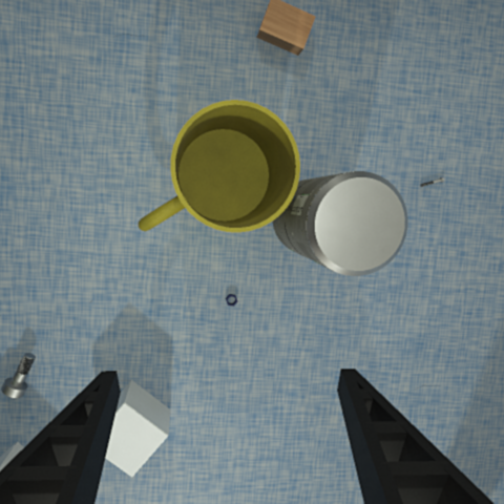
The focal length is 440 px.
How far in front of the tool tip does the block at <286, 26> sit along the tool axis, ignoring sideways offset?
Roughly 307 millimetres ahead of the tips.
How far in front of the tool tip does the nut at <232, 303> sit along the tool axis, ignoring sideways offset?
Roughly 222 millimetres ahead of the tips.
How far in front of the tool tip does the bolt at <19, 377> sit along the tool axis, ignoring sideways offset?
Roughly 176 millimetres ahead of the tips.
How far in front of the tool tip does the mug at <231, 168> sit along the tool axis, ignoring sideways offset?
Roughly 270 millimetres ahead of the tips.
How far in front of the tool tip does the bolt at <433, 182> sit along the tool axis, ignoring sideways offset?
Roughly 281 millimetres ahead of the tips.
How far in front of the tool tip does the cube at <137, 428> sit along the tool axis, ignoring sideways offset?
Roughly 141 millimetres ahead of the tips.
